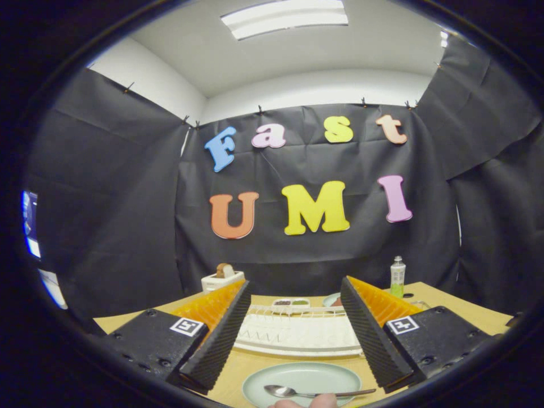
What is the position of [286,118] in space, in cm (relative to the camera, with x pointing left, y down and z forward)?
(-8.0, -67.3, 112.7)

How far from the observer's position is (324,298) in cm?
63.9

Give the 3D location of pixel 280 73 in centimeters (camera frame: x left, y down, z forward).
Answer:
(-2.6, -167.7, 153.2)

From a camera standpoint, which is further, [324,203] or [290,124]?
[290,124]

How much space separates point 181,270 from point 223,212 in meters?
0.534

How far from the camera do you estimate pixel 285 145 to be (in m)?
1.079

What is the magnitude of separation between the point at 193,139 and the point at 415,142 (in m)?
1.550

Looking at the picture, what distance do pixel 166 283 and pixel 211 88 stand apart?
226.2 cm

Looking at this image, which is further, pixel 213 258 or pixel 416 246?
pixel 213 258

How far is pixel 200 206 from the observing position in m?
1.109

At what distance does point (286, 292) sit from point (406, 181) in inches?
38.82

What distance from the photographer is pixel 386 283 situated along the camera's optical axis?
29.25 inches

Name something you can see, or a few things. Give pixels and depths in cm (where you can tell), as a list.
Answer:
- wooden table [455, 309]
- black cloth wall [314, 249]: 90.4 cm
- ceiling panel [284, 18]
- plate [302, 381]

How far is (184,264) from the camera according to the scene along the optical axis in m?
1.023

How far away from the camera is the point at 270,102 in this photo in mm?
1436

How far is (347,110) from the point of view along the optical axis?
1034mm

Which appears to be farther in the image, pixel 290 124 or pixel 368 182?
pixel 290 124

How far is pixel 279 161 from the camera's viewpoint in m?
1.059
